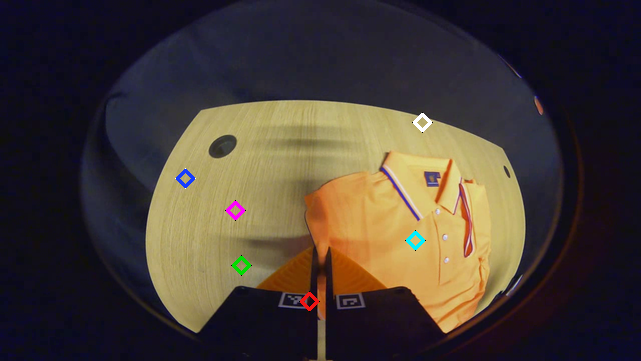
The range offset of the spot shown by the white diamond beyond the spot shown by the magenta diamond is 102 mm.
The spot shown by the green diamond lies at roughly 164 mm from the camera.
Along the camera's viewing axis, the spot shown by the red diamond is 61 mm out.
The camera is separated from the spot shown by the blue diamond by 213 mm.
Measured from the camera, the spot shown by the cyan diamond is 178 mm away.
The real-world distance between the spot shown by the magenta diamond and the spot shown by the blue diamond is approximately 138 mm.
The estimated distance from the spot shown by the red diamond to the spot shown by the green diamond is 150 mm.
